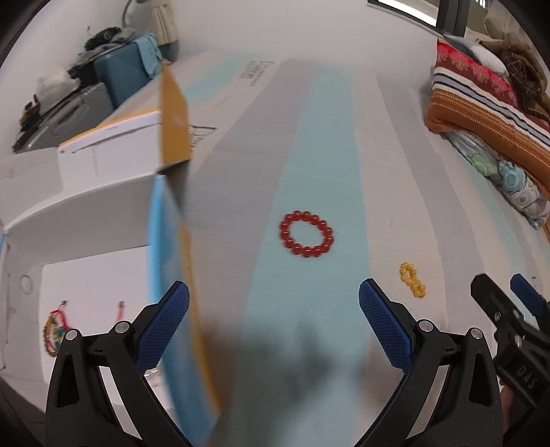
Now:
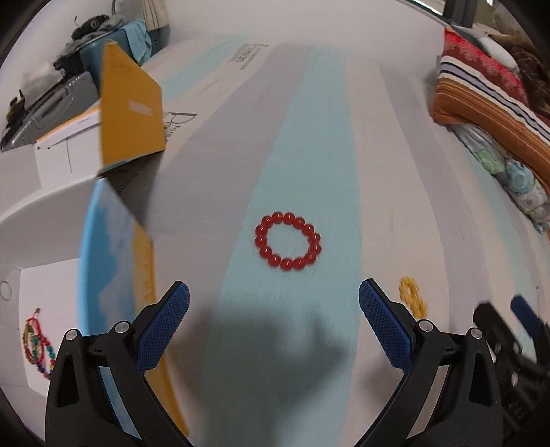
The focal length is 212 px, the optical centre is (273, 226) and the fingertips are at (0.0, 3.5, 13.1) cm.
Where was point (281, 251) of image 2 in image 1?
[302, 242]
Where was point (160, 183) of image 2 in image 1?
[191, 187]
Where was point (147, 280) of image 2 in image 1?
[188, 267]
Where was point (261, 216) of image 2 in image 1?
[283, 214]
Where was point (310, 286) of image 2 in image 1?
[327, 269]
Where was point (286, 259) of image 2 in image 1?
[306, 247]
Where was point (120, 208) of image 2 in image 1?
[171, 204]
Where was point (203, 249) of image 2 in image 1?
[235, 241]
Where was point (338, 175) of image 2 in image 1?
[345, 180]
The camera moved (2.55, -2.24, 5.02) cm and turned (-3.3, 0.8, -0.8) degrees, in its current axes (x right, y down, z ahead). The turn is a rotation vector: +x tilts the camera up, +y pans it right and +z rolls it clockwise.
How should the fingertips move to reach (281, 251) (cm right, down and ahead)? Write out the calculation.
Match in image 1: (302, 242)
Lens distortion: small
With the camera's turn undone = (302, 242) rotated by (3.3, -0.8, 0.8) degrees = (299, 230)
Parallax in y = 230 - 251 = -21 px
Pixels from centre = 230 - 226 = 4 px
Depth = (focal length · move down - pixels from centre · move ahead) / parallax = (212 · (-2.24) - 4 · 5.02) / (-21) = (-474.88 - 20.08) / (-21) = -494.96 / (-21) = 23.6 cm
Right of the camera = (x - centre x) · depth / focal length = (281 - 273) · 23.6 / 212 = 0.9 cm
Down from the camera = (y - centre y) · depth / focal length = (251 - 226) · 23.6 / 212 = 2.8 cm
From the fingertips = (right, down, depth) - fingertips = (0.9, 2.8, 23.6) - (0.0, 3.5, 13.1) = (0.9, -0.7, 10.5) cm
Between the fingers? no
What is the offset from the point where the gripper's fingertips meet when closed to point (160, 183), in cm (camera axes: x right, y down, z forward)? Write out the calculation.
Match in image 1: (191, 187)
Lens distortion: too large to triangulate
Depth by eye ≈ 27.8 cm
Right of the camera ≈ -16.7 cm
Down from the camera ≈ -6.4 cm
From the fingertips = (right, down, depth) - fingertips = (-16.7, -6.4, 27.8) - (0.0, 3.5, 13.1) = (-16.7, -9.9, 14.7) cm
Between the fingers? no
